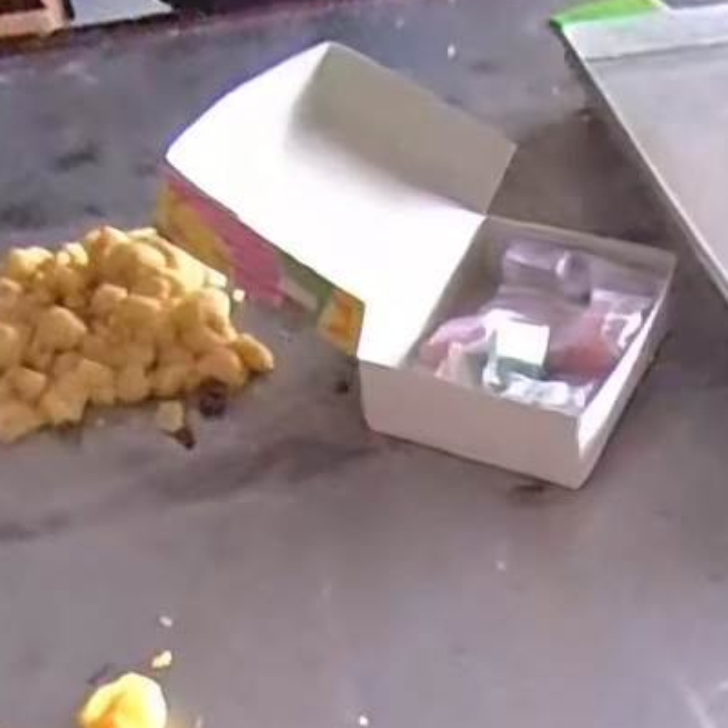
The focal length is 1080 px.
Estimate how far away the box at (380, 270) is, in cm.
58.6
